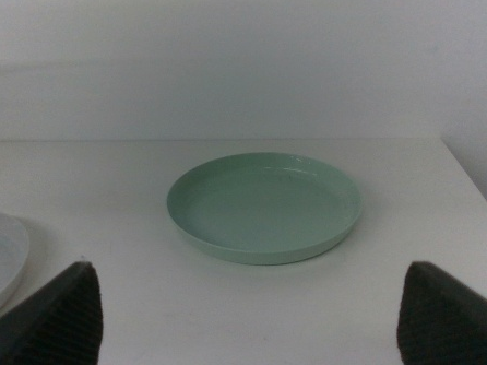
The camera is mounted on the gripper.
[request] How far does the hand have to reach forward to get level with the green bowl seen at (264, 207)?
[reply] 0.350 m
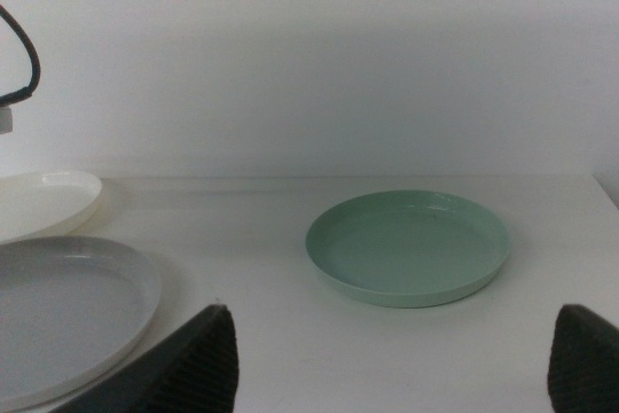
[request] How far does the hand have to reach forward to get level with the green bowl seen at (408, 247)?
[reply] 0.351 m
